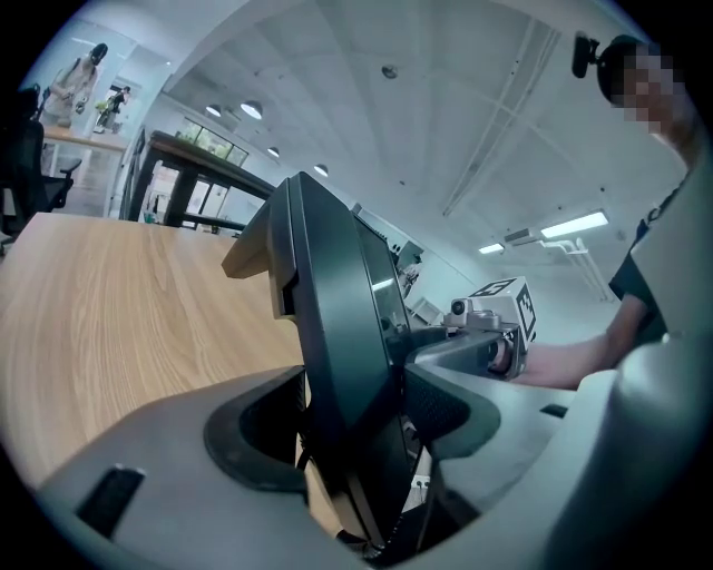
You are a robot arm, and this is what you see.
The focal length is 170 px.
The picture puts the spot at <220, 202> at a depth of fourteen feet.
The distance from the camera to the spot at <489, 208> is ten feet.
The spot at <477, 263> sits fifteen feet from the camera.
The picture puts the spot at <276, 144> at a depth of sixteen feet.
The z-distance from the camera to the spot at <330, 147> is fifteen feet.
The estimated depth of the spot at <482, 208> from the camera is ten feet.
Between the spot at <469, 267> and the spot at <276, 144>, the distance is twenty-six feet.
